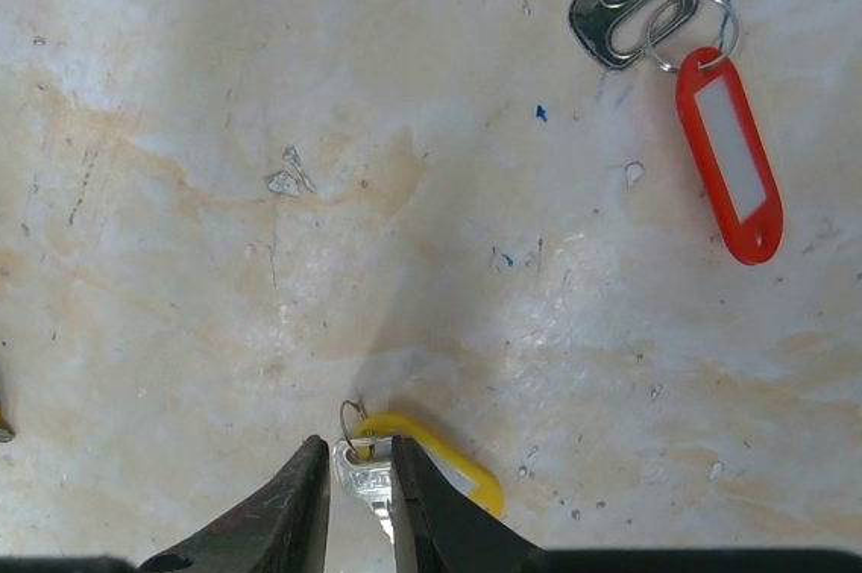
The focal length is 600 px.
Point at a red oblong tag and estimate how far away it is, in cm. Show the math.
Pixel: (709, 96)
Opposite edges: (695, 52), (765, 262)
Size in pixels = √((765 − 695)² + (262 − 52)²) = 221 px
Physical size ≈ 4.8 cm
Depth = focal length × physical size ÷ size in pixels = 600 × 4.8 ÷ 221 = 13.0 cm
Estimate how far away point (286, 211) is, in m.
0.151
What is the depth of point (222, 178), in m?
0.150
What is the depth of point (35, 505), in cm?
19.3
